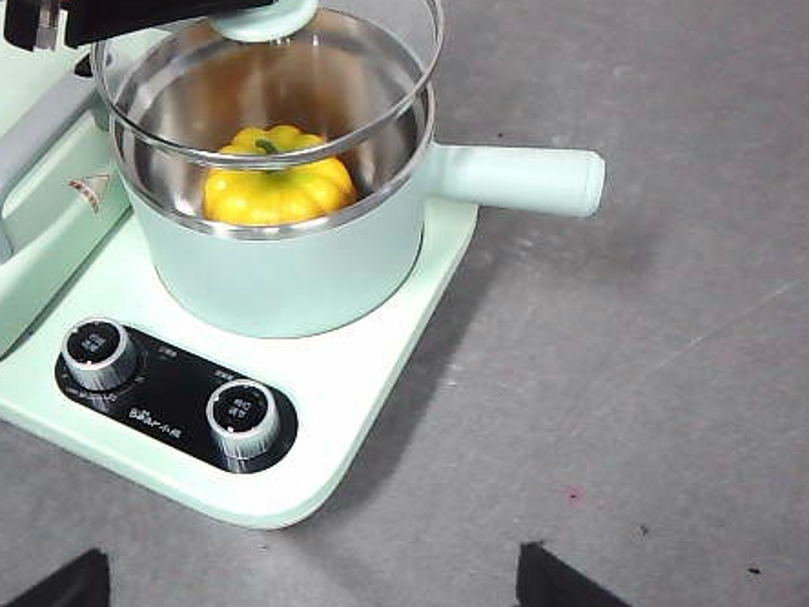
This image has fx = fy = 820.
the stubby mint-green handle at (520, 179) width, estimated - 1.1 inches.
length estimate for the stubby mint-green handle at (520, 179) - 3.2 inches.
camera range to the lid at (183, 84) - 16.8 inches.
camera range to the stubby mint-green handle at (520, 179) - 15.6 inches.
